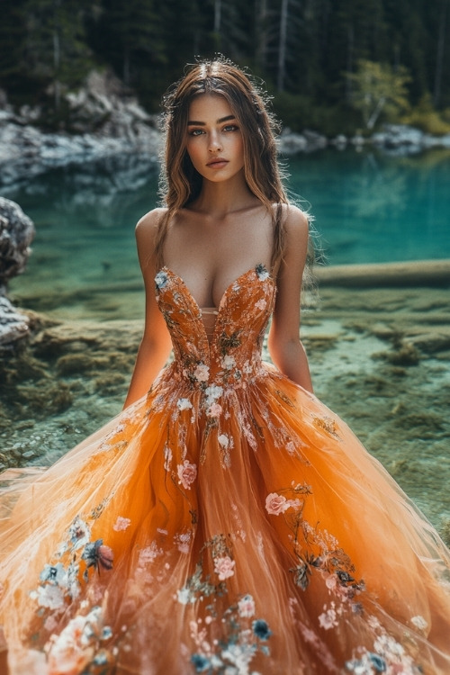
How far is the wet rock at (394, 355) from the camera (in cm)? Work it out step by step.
Edge pixels: (372, 354), (420, 358)
Real span ≈ 34.1 cm
Span in pixels = √((420 − 372)² + (358 − 354)²) = 48 px
Focal length ≈ 620 px
Distance from the camera = focal length × real span / span in pixels = 620 × 34.1 / 48 = 440.5 cm
